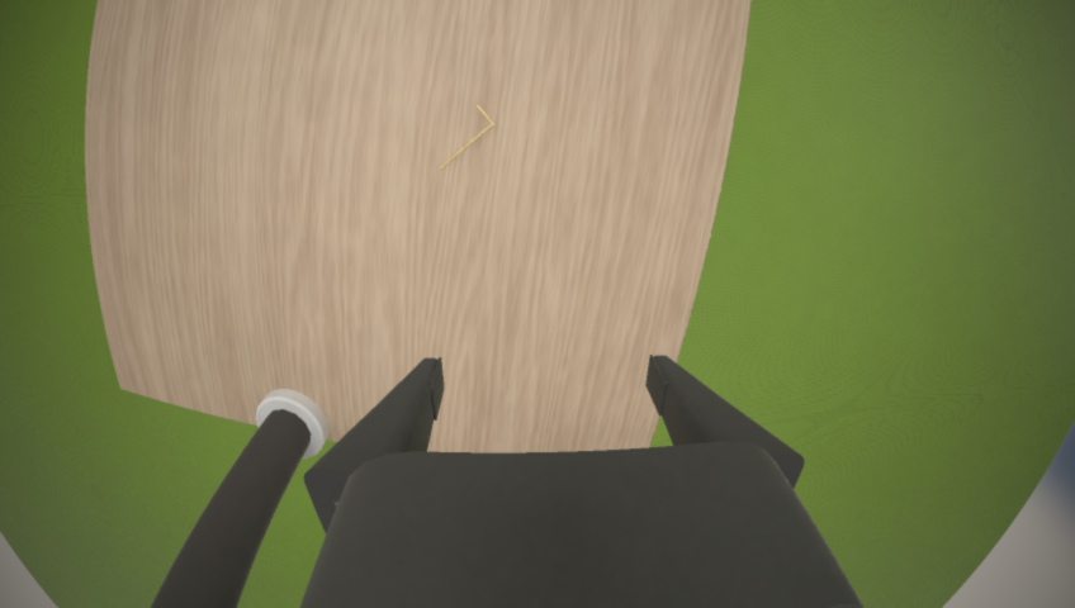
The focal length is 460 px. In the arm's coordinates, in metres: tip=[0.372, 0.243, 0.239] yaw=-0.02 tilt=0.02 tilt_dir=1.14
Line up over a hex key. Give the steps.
Hex key: pixel (473, 138)
Spot straight below the gripper: (525, 218)
Error right in the image ≈ -0.046 m
Error up in the image ≈ 0.072 m
Image right, in the arm's axes = (cos(yaw), sin(yaw)) = (cos(-0.02), sin(-0.02)) = (1.000, -0.020)
Image up, in the arm's axes = (-sin(yaw), cos(yaw)) = (0.020, 1.000)
Move = error right × image right + error up × image up = -0.046 × (1.000, -0.020) + 0.072 × (0.020, 1.000) = (-0.045, 0.073) m
Goal = tip + move = (0.372, 0.243) + (-0.045, 0.073) = (0.327, 0.316) m
Length of the move = √((-0.045)² + 0.073²) = 0.086 m
Lined up before the move (within 0.02 m)? 0.086 ≥ 0.02, so no
